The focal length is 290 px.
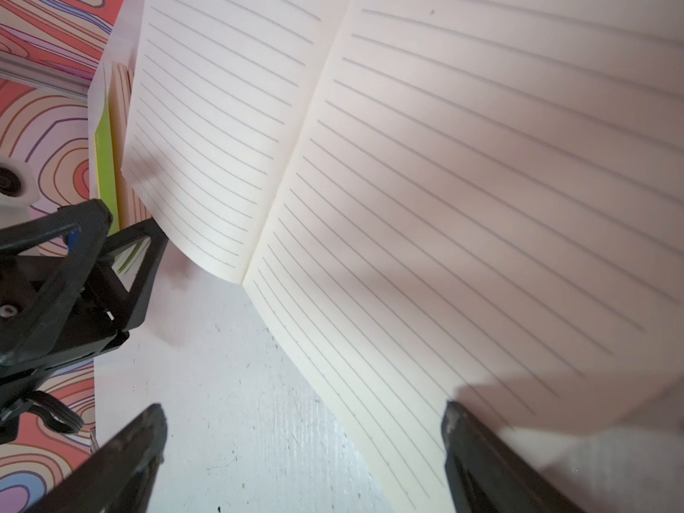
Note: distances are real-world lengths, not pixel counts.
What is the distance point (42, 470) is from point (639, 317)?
92.7cm

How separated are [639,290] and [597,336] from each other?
1.4 cm

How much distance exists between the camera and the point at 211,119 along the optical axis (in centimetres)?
15.3

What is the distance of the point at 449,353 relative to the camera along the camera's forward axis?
4.17 inches

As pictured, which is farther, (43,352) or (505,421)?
(43,352)

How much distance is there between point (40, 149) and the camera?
538 millimetres

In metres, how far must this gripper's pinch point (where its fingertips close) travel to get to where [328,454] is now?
0.063

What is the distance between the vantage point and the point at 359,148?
0.403ft

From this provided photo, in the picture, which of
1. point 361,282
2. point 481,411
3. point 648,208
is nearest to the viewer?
point 648,208

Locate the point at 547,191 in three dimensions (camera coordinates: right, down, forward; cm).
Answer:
(5.6, -1.7, 8.8)

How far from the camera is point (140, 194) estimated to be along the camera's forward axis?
199 millimetres

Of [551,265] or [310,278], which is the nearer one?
[551,265]

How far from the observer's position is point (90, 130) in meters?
0.548

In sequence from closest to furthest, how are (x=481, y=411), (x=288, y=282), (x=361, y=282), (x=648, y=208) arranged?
(x=648, y=208), (x=481, y=411), (x=361, y=282), (x=288, y=282)

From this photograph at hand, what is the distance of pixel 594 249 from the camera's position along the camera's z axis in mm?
83

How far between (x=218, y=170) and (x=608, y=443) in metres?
0.183

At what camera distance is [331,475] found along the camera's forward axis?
5.54 inches

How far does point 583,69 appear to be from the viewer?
0.082 m

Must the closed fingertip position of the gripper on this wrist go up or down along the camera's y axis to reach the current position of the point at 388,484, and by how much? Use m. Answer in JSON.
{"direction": "down", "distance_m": 0.037}

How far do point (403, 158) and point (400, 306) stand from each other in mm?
53

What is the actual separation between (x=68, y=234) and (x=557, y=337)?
237mm

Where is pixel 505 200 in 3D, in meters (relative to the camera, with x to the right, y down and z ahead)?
(0.049, -0.016, 0.094)

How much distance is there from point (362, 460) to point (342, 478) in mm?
17

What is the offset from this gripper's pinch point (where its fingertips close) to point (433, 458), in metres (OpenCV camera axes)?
(0.044, 0.018, 0.015)

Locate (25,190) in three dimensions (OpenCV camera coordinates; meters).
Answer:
(-0.229, -0.044, 0.181)

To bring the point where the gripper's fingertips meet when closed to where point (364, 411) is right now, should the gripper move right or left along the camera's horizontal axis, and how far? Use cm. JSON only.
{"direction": "right", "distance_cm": 2.0}

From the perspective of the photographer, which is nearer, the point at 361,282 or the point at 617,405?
the point at 617,405
